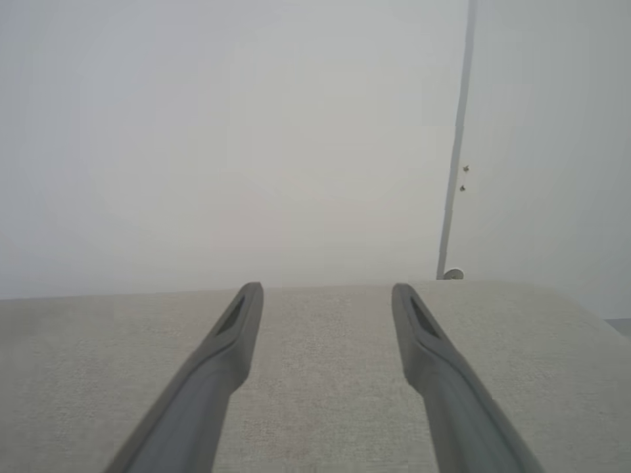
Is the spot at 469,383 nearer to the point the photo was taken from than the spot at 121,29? Yes.
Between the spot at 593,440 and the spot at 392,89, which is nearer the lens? Pretty sure it's the spot at 593,440.
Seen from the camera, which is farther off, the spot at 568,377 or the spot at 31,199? The spot at 31,199, it's more distant.
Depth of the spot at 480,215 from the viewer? Looks like 62.2 cm.
